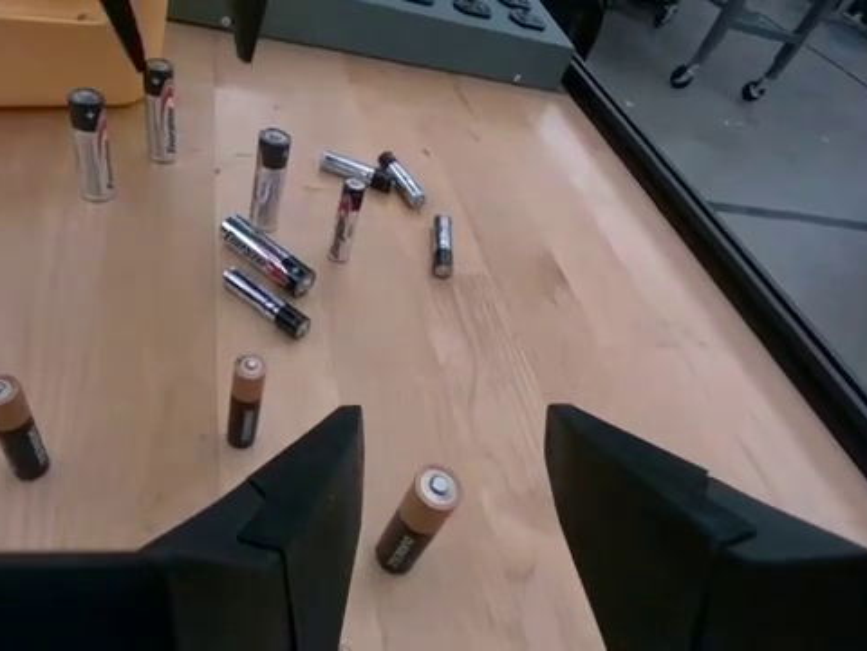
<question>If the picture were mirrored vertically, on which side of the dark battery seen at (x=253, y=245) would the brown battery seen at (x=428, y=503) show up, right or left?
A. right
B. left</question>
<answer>A. right</answer>
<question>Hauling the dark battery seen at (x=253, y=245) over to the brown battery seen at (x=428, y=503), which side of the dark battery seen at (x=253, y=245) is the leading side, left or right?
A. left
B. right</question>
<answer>B. right</answer>
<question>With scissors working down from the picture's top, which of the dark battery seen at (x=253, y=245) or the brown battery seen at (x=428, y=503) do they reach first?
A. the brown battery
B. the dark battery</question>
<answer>B. the dark battery</answer>
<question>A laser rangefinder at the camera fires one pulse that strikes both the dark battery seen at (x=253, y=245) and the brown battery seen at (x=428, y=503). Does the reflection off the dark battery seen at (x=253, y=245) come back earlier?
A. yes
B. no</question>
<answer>B. no</answer>
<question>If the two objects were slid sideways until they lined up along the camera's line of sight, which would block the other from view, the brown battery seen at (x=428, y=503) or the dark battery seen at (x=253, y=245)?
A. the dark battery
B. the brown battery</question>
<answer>B. the brown battery</answer>
